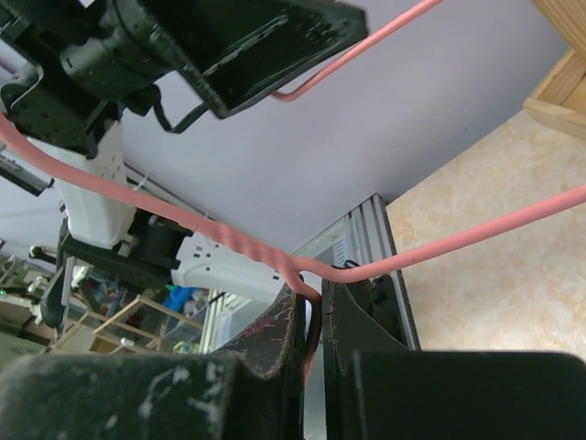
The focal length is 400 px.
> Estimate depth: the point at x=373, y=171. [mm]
Approx. 780 mm.
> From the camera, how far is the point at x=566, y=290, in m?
Approx. 0.431 m.
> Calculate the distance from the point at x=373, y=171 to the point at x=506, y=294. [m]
Approx. 0.370 m.
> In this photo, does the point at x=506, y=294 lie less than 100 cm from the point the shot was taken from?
Yep.
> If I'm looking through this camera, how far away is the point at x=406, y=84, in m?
Approx. 0.660 m.
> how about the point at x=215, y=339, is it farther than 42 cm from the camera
Yep.
